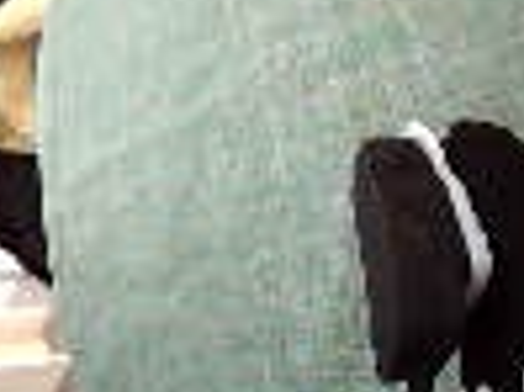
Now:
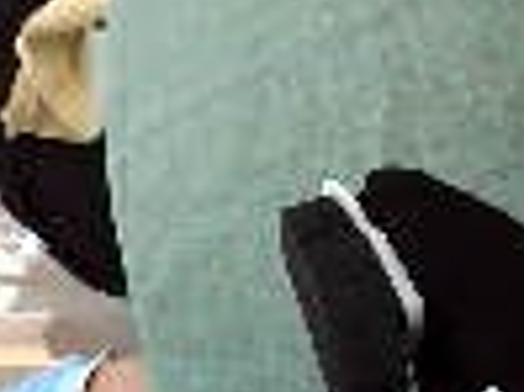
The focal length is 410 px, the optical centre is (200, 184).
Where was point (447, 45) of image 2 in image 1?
[441, 93]
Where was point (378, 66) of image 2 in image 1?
[343, 119]
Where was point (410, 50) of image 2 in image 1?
[388, 98]
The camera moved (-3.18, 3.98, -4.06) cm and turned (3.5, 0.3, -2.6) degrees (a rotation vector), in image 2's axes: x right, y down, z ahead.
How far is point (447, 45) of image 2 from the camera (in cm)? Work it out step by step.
Match in image 1: (441, 93)
Lens distortion: too large to triangulate
Estimated depth ≈ 14.4 cm
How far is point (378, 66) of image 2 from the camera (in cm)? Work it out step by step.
Match in image 1: (343, 119)
Lens distortion: too large to triangulate
Estimated depth ≈ 16.3 cm
